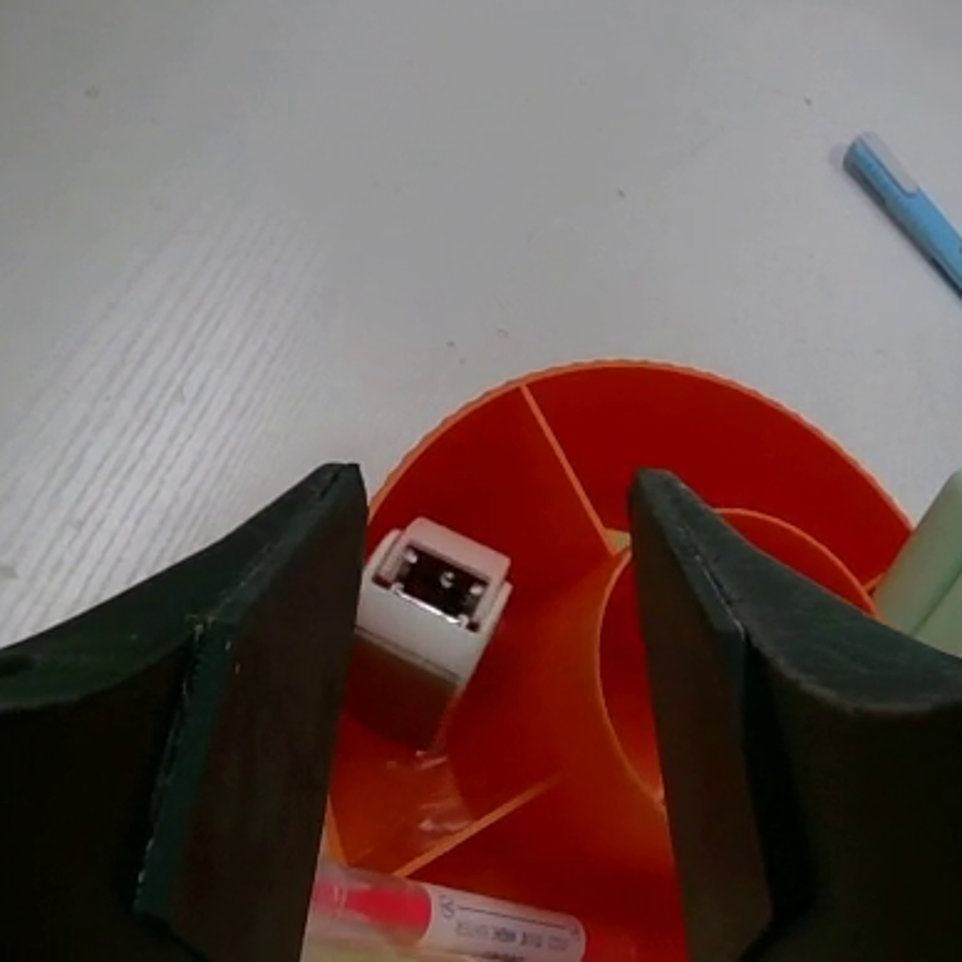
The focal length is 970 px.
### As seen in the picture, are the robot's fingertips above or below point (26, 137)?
below

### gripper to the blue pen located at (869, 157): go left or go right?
right

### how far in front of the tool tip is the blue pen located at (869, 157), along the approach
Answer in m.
0.258 m

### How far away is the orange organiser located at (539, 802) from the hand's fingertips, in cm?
6.6 cm

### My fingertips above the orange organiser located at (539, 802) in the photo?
yes

